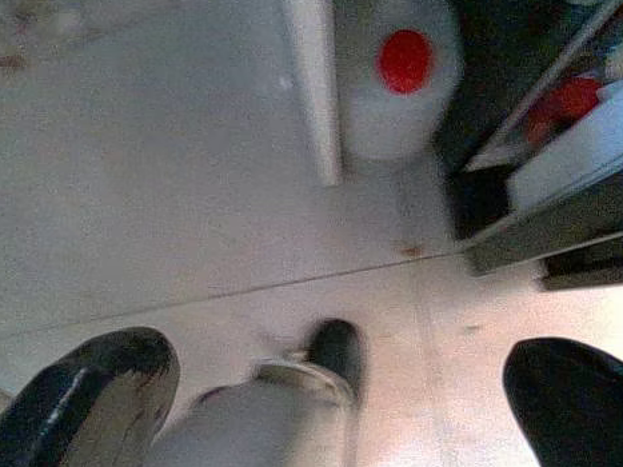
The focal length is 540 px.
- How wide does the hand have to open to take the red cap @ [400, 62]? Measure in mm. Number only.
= 42
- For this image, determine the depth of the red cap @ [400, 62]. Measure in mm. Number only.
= 401
